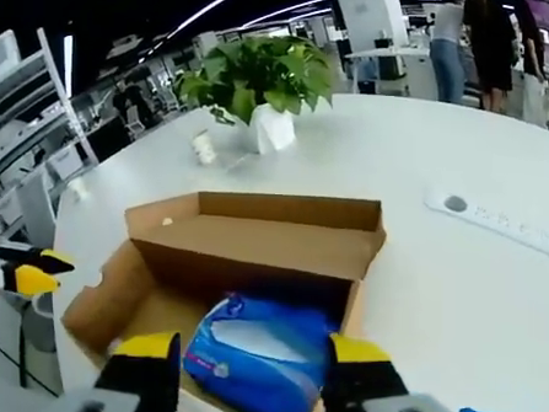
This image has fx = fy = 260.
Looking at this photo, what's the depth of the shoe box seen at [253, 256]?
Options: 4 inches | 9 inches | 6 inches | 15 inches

9 inches

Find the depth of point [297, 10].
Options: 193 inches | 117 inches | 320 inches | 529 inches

193 inches

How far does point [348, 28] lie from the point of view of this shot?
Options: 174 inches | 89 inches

174 inches

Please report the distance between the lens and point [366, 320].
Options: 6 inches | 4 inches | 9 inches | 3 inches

9 inches

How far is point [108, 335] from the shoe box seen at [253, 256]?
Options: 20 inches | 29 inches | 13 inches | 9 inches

9 inches

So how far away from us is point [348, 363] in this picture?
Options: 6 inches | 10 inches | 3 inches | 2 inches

3 inches

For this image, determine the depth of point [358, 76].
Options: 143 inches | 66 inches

143 inches

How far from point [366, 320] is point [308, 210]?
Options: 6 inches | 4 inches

6 inches

